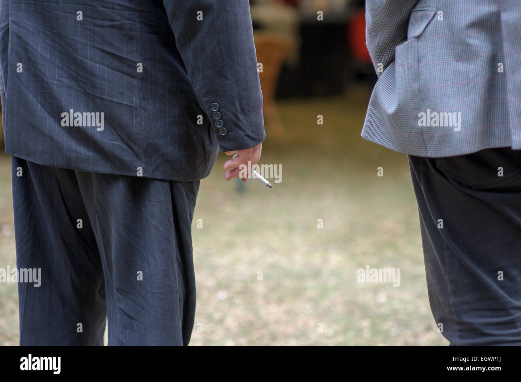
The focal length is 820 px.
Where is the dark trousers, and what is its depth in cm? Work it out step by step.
Position in the image: (103, 257)
Edge pixels: (13, 182), (191, 330)
Size in pixels = sqrt((191 - 13)**2 + (330 - 182)**2) = 231 px
Physical size ~ 55.6 cm
Distance = focal length * physical size / size in pixels = 820 * 55.6 / 231 = 197.4 cm
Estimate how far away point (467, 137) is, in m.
1.653
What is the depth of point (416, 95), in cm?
167.3
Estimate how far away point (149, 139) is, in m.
1.863
